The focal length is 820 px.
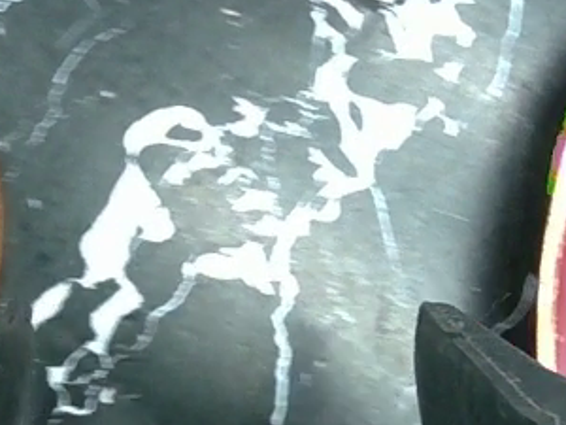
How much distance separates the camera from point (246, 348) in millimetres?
205

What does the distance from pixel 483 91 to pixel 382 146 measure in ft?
0.106

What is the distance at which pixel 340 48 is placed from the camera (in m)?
0.219

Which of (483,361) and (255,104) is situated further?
(255,104)

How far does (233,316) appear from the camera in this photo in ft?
0.676

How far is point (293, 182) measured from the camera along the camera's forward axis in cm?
21.3

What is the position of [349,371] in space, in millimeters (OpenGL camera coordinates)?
(17, -40, -208)

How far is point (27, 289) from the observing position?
20.1 cm

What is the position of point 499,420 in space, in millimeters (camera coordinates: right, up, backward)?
(25, -24, -96)

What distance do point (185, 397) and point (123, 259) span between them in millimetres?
38

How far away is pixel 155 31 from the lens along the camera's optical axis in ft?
0.702

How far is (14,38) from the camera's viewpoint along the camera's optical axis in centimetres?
20.9

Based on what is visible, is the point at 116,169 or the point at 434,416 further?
the point at 116,169

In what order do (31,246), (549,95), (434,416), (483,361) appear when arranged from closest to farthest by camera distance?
(483,361), (434,416), (31,246), (549,95)

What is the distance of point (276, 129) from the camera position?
21.4 centimetres

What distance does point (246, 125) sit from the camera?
0.213 meters

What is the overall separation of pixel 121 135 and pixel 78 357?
5.7cm

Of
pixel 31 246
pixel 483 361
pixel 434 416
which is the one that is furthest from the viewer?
pixel 31 246

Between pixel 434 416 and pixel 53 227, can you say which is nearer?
pixel 434 416

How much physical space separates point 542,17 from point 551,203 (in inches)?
2.52

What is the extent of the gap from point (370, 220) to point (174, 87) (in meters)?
0.061

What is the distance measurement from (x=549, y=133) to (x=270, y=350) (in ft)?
0.313

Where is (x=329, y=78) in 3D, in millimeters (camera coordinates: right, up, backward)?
(12, 35, -218)
